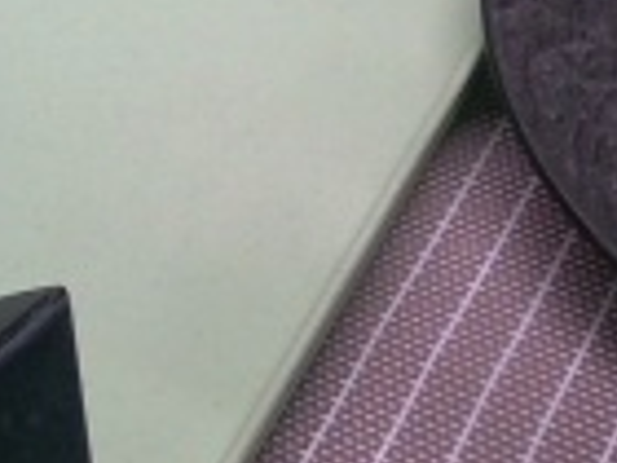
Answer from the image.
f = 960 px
Can you tell how far the point at <420, 90> is from the camera (cm)? 21.8
What depth does the camera see the point at <425, 359> at (cm)? 18.8
What distance is the point at <315, 187> from the camera at (cm)? 21.3
please estimate depth for the point at <376, 275>
Use cm. 20.0
depth from camera for the point at <597, 315>
Use cm. 18.3
does the camera sit more than 40 cm from the point at <491, 213>
Reply YES or NO. NO
From this vantage point, how far off is the point at <456, 231> (cm)? 20.0
